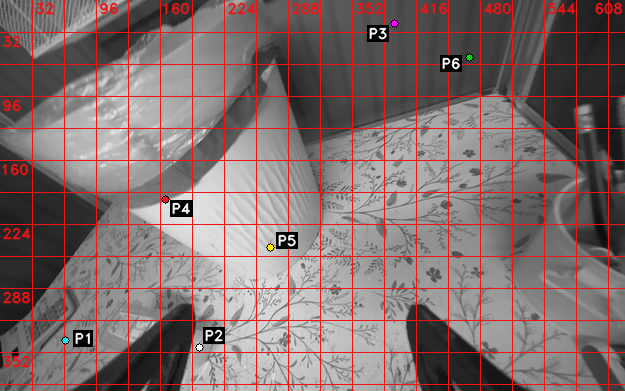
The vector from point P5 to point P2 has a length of 16.0 centimeters.
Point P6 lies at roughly 42.8 centimeters from the camera.
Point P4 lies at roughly 20.0 centimeters from the camera.
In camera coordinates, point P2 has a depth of 29.8 centimeters.
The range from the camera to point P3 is 39.5 centimeters.
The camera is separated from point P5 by 29.8 centimeters.
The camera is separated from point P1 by 43.4 centimeters.
